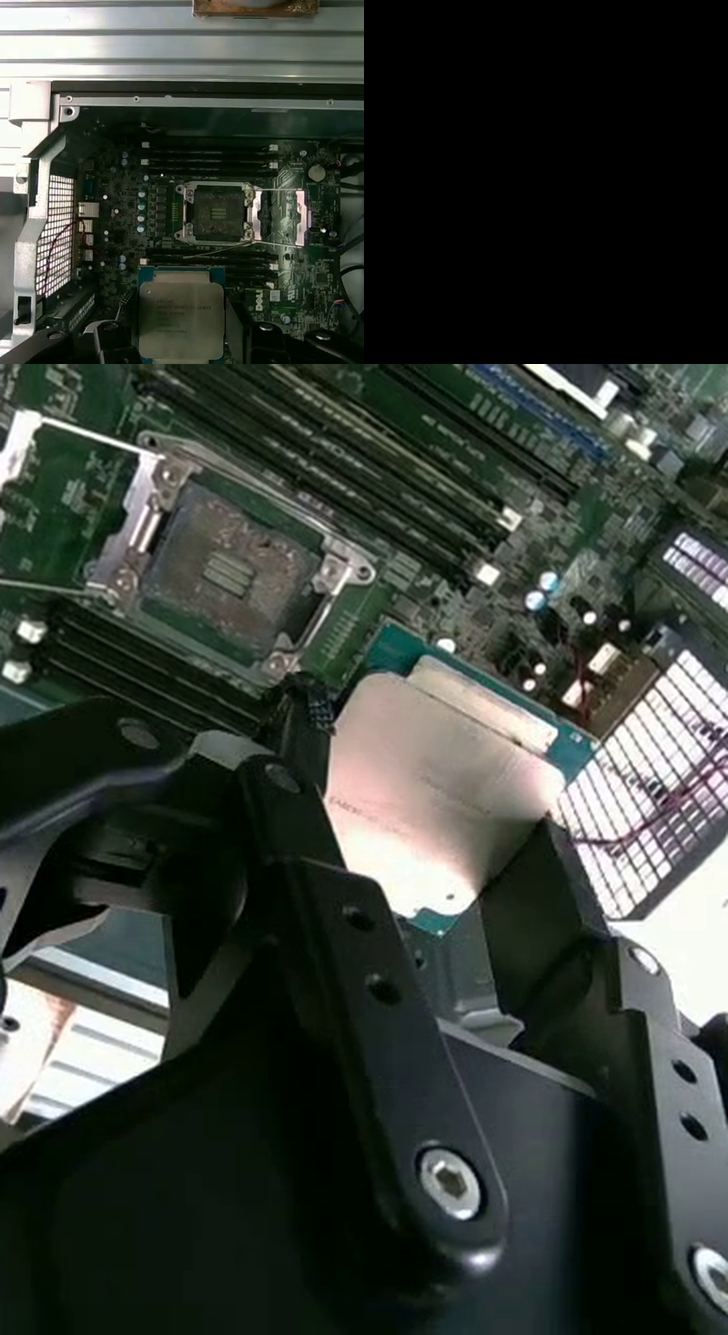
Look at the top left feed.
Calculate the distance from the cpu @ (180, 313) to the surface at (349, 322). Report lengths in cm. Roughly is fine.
Around 31 cm.
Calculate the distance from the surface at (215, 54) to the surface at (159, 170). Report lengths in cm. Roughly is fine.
Around 17 cm.
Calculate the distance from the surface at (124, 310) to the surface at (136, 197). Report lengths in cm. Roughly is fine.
Around 24 cm.
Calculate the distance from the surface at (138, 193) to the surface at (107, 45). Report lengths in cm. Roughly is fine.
Around 20 cm.
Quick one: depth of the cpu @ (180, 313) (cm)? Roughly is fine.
Looks like 15 cm.
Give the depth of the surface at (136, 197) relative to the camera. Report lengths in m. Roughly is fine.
Roughly 0.36 m.
